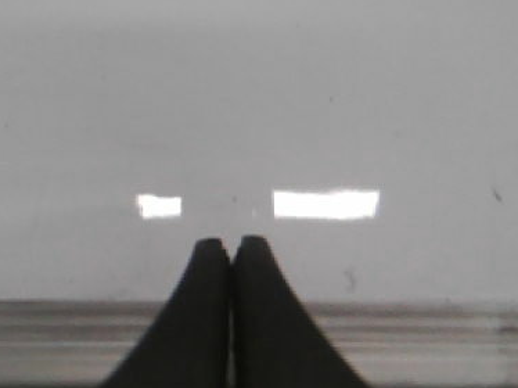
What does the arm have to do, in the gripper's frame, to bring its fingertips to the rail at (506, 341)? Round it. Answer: About 6 cm to the right, 4 cm down and 3 cm forward.
